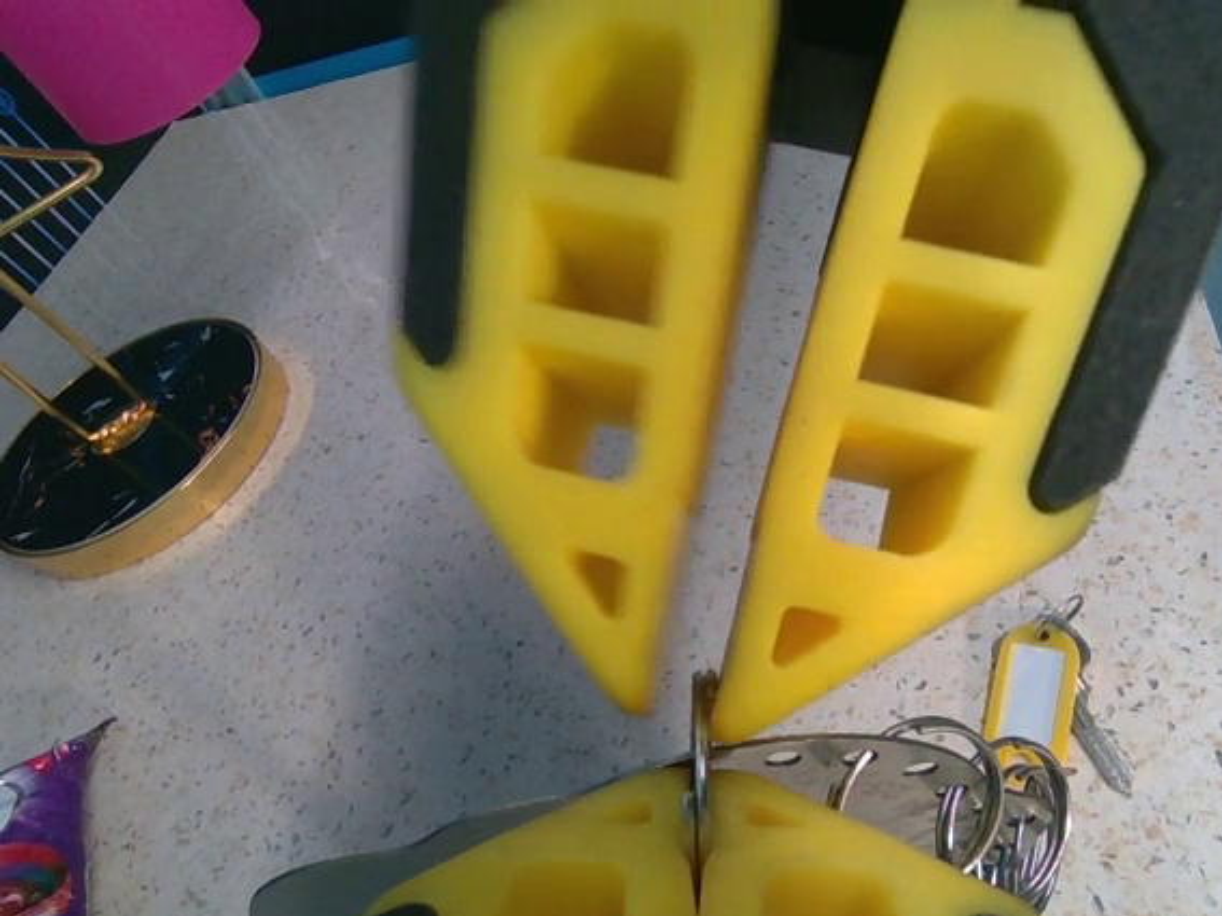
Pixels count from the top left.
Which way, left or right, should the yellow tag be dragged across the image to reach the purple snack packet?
left
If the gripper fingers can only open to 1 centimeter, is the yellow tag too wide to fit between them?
yes
